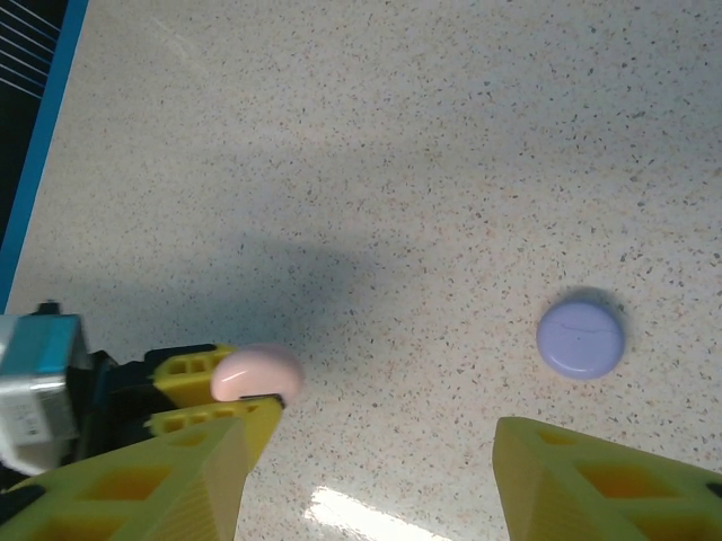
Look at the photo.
Prompt: distance camera the point at (573, 56)
1) 314 millimeters
2) 68 millimeters
3) 146 millimeters
4) 676 millimeters
Response: 1

Prompt: Which is more close to camera, the point at (697, 228) or the point at (325, 413)?
1) the point at (697, 228)
2) the point at (325, 413)
Response: 1

Prompt: is the point at (633, 352) more distant from the lens than the point at (531, 121)
1) No
2) Yes
Response: 1

Prompt: Depth of the point at (23, 264) minus depth of the point at (395, 467)?
1) 274 millimeters
2) 166 millimeters
Response: 1

Prompt: Estimate how far the point at (633, 352) lies from the point at (573, 56) in the physical scene.
1) 210 millimeters
2) 387 millimeters
Response: 1

Prompt: dist the point at (395, 467) to the point at (531, 121)?
1) 270 millimeters
2) 422 millimeters
Response: 1

